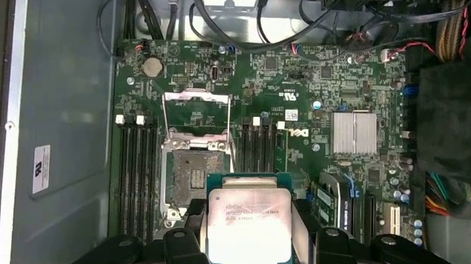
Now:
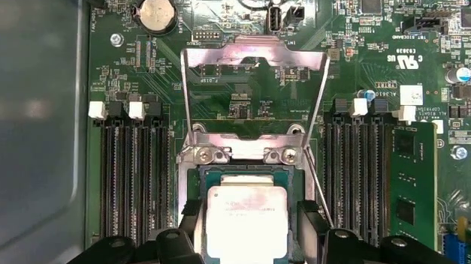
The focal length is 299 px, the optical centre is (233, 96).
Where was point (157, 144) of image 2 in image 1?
[150, 138]
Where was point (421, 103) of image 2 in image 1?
[296, 119]
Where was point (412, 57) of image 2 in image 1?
[292, 94]
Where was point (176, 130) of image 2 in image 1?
[161, 131]
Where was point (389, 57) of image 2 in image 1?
[280, 93]
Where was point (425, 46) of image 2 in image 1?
[300, 88]
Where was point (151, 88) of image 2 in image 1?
[148, 107]
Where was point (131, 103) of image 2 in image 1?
[138, 116]
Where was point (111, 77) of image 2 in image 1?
[126, 101]
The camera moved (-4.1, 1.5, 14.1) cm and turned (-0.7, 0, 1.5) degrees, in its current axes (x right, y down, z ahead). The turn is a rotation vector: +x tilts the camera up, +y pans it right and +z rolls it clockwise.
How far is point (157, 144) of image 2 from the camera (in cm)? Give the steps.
In image 1: (150, 138)
Lens distortion: small
Corrected for the turn = (150, 138) rotated by (0.7, 0, -1.5) degrees = (151, 136)
Parallax in y = 136 - 144 = -8 px, too small to triangulate
Depth ≈ 16.5 cm
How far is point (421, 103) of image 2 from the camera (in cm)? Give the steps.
In image 1: (296, 119)
Lens distortion: small
Corrected for the turn = (296, 119) rotated by (0.7, 0, -1.5) degrees = (296, 114)
Parallax in x = 296 - 421 = -125 px
Pixels from centre = 296 - 233 = 63 px
Depth = (focal length × move right - pixels from centre × move ahead) / parallax = (299 × (-4.1) - 63 × 14.1) / (-125) = (-1225.9 - 888.3) / (-125) = -2114.2 / (-125) = 16.9 cm
